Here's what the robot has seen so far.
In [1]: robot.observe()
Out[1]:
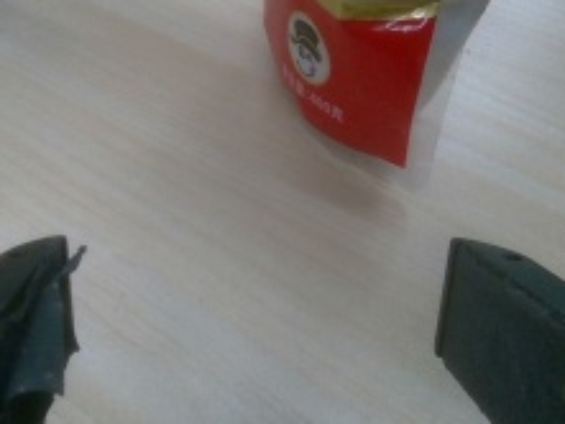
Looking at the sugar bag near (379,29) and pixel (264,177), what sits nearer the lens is the sugar bag near (379,29).
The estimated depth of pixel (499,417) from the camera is 87 mm.
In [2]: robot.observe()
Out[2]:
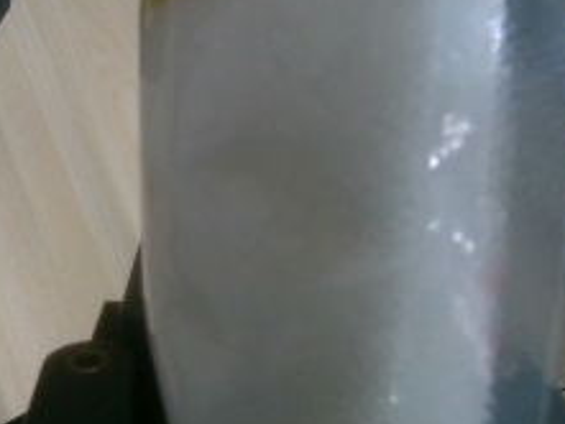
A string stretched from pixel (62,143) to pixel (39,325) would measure 96 mm.
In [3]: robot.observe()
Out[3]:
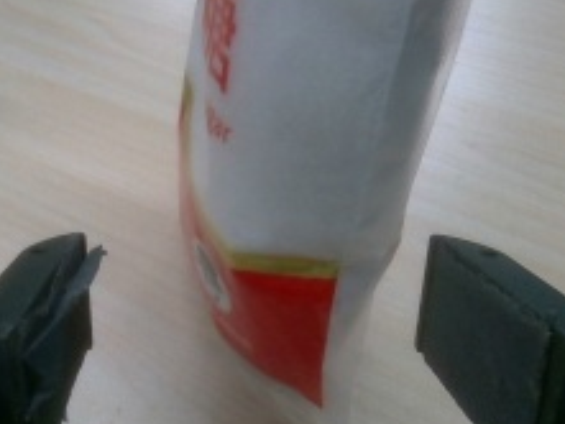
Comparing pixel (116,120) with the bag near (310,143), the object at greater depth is pixel (116,120).
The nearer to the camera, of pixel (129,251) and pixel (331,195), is pixel (331,195).
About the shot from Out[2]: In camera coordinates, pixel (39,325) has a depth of 192 mm.
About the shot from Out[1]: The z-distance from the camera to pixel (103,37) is 233 mm.
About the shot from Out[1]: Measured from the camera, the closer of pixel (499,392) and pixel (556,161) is pixel (499,392).
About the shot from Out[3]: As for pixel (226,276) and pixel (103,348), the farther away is pixel (103,348).
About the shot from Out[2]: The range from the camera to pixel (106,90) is 299 mm.
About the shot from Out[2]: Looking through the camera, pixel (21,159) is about 228 mm away.
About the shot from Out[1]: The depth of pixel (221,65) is 227 mm.
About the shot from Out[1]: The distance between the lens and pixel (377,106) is 169 mm.
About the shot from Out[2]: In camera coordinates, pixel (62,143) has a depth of 252 mm.
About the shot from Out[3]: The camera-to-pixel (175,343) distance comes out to 177 mm.
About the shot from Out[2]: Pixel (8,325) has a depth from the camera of 182 mm.
